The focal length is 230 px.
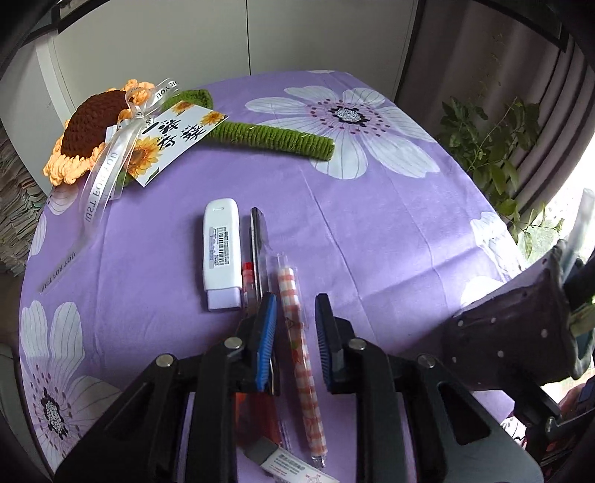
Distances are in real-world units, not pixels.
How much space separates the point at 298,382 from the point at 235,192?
14.8 cm

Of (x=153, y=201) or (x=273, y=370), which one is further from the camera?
(x=153, y=201)

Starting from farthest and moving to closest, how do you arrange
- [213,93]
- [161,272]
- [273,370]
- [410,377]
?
[213,93]
[161,272]
[273,370]
[410,377]

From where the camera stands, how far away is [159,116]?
19.5 centimetres

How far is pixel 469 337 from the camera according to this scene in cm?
9.7

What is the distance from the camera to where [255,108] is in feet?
0.85

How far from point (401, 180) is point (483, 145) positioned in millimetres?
410

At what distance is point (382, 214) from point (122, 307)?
215 millimetres

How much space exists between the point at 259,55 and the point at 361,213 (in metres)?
0.57

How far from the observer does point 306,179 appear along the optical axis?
0.19 meters

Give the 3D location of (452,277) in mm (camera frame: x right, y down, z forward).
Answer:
(121, 27, 149)

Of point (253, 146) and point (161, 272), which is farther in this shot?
point (253, 146)

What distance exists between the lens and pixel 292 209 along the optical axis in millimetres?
174

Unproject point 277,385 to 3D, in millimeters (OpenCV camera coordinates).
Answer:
(-12, 79, 109)

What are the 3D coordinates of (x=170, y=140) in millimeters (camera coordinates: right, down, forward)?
(-123, -99, 179)

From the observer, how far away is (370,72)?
0.58 meters

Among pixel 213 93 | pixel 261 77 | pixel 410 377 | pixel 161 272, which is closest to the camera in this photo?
pixel 410 377

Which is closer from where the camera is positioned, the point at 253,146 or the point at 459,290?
the point at 459,290

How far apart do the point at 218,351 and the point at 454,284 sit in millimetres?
168

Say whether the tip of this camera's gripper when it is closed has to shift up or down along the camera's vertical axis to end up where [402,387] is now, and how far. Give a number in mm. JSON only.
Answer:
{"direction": "down", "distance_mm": 18}

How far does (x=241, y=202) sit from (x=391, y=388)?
0.16 metres

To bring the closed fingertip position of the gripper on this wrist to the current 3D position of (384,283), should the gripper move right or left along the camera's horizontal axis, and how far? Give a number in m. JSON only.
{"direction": "right", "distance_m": 0.058}

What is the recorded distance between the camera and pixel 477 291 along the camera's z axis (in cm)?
14.2

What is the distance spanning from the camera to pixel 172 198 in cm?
17.7

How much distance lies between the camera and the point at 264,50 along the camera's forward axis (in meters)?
0.44

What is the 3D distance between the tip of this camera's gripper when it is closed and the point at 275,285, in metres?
0.02

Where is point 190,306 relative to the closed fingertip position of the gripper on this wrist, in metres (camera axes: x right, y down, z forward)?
(-0.070, 0.006, 0.001)
